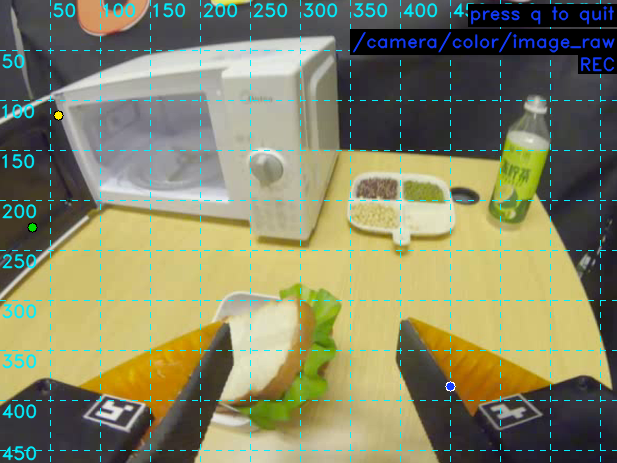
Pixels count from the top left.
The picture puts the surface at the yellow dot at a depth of 15.0 inches.
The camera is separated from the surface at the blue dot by 3.6 inches.
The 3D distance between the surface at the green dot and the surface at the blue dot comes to 22.1 inches.
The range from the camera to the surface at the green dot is 15.4 inches.
